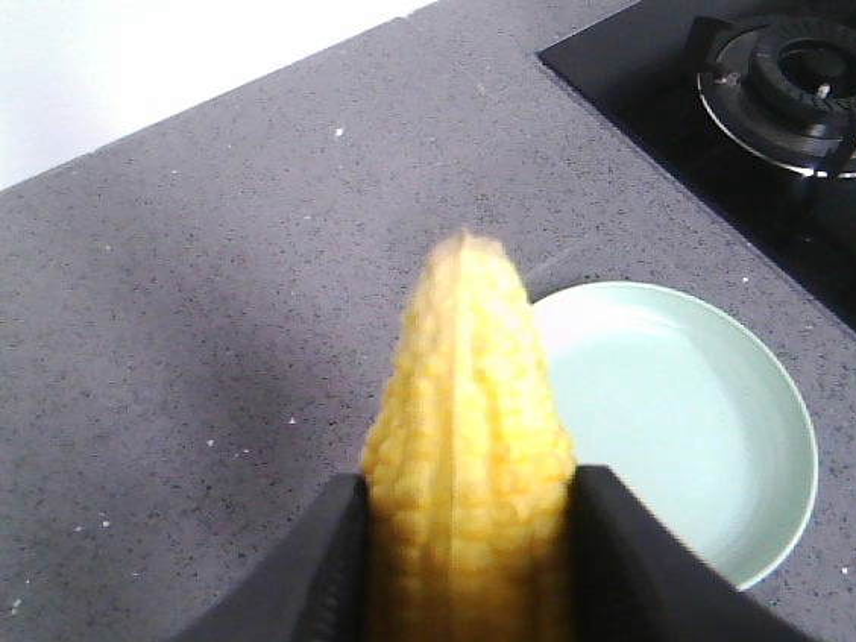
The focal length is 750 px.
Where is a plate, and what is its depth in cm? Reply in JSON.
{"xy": [673, 398], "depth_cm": 46.2}
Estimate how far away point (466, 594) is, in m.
0.101
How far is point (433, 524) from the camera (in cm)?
10.3
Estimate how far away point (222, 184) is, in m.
0.539
